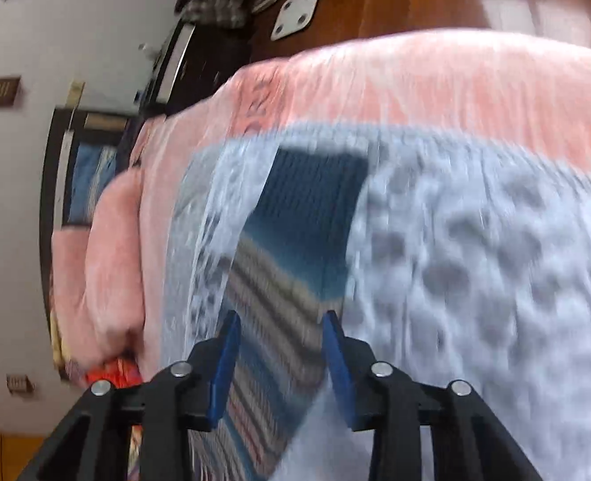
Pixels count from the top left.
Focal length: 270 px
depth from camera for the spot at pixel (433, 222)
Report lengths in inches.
5.1
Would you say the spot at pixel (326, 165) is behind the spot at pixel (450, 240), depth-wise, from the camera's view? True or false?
true
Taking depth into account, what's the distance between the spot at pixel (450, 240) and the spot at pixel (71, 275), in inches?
45.8
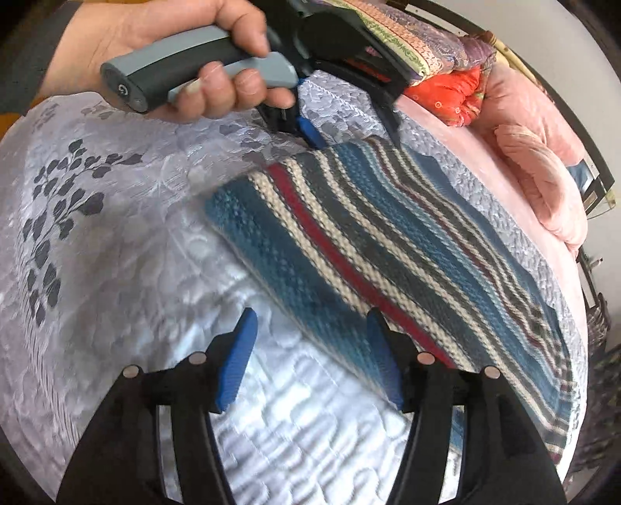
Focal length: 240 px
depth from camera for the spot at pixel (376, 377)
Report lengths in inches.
5.2
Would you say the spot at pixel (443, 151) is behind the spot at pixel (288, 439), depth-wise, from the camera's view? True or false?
true
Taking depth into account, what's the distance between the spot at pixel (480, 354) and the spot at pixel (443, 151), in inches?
14.7
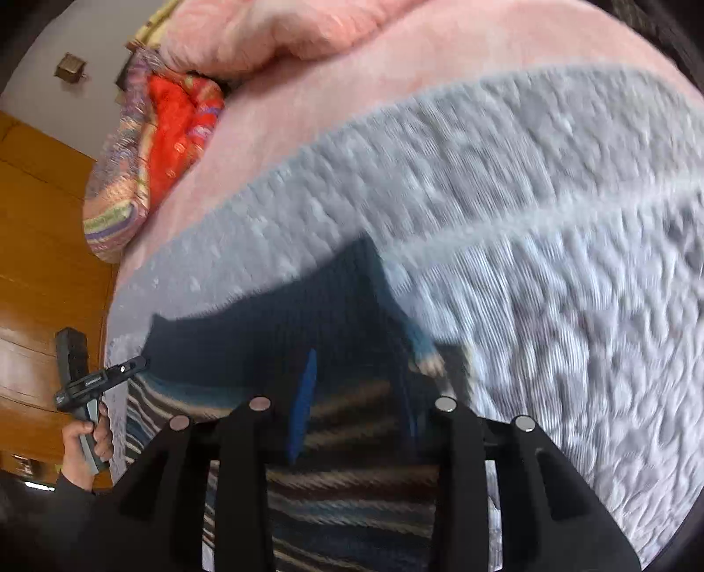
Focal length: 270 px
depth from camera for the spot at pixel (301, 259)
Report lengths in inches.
8.0
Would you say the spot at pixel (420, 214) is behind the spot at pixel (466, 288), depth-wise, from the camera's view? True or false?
true
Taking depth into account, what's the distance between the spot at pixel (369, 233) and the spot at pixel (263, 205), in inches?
5.5
